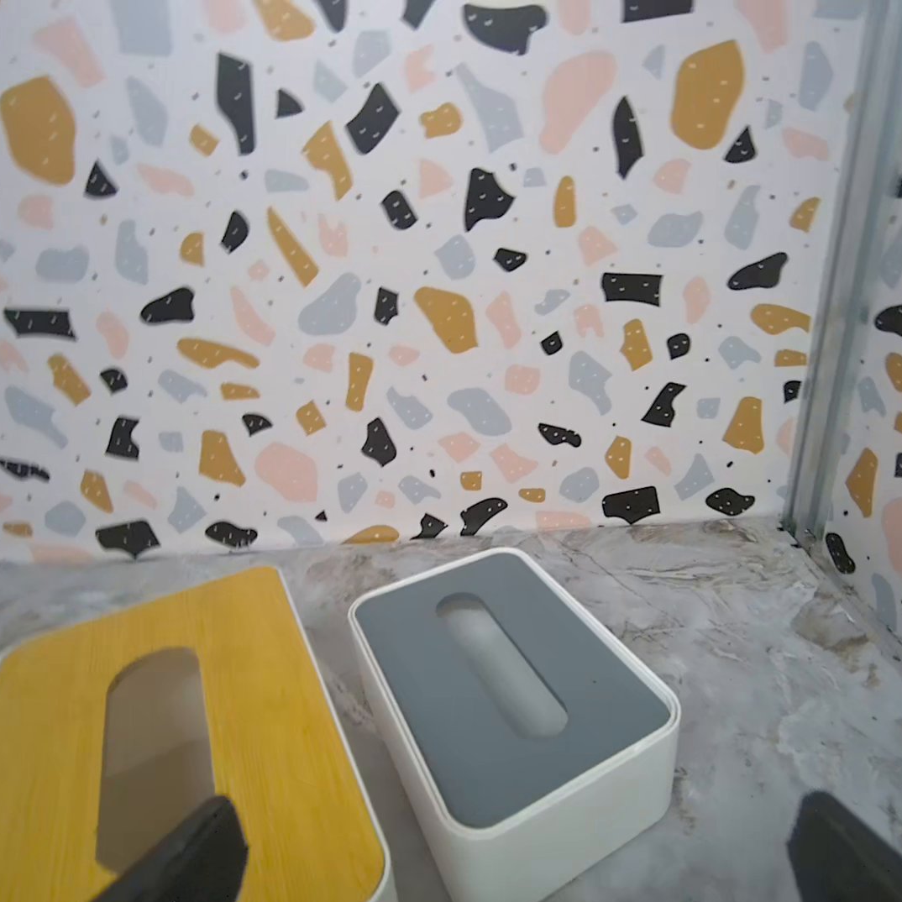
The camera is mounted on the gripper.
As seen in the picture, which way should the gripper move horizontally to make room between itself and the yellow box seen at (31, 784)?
right
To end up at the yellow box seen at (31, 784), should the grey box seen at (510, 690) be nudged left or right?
left
